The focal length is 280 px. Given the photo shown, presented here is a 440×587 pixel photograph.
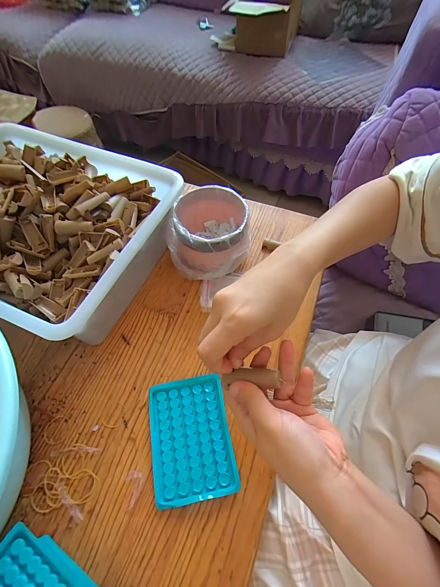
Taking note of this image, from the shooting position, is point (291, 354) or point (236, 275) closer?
point (291, 354)

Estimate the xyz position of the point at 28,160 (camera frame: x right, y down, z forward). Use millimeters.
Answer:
(-280, -195, 407)

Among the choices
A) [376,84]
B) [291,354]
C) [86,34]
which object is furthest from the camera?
[86,34]

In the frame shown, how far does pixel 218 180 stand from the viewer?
1.21 meters

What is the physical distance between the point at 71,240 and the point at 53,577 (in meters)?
0.36

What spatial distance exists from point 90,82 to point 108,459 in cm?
135.6

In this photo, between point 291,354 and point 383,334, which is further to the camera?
point 383,334

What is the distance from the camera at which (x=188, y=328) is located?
41.6cm

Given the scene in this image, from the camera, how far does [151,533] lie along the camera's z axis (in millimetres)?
297

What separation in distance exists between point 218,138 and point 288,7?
42.6cm

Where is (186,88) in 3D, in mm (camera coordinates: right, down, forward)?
(-126, -766, 1039)

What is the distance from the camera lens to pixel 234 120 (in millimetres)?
1036

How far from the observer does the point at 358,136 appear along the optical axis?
1.443 ft

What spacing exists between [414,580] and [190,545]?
0.21 meters

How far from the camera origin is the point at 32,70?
120.8 cm

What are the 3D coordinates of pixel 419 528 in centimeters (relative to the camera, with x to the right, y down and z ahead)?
(15.2, 17.8, 21.1)

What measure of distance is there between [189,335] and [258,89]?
957 mm

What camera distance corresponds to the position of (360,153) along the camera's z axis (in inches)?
16.48

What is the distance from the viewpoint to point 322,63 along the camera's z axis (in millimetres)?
962

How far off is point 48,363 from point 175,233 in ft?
0.83

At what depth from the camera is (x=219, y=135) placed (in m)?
1.10

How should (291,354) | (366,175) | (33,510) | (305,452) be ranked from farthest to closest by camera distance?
(366,175), (33,510), (291,354), (305,452)

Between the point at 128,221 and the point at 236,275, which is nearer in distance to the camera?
the point at 128,221
